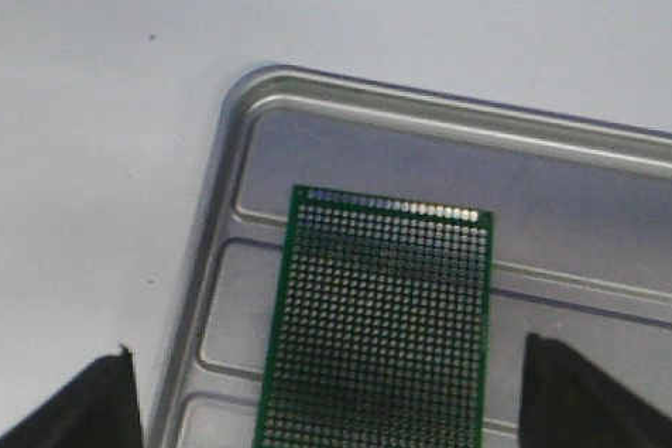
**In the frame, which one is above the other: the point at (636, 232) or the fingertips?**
The point at (636, 232)

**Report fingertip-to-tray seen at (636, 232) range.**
Approximately 13.0 cm

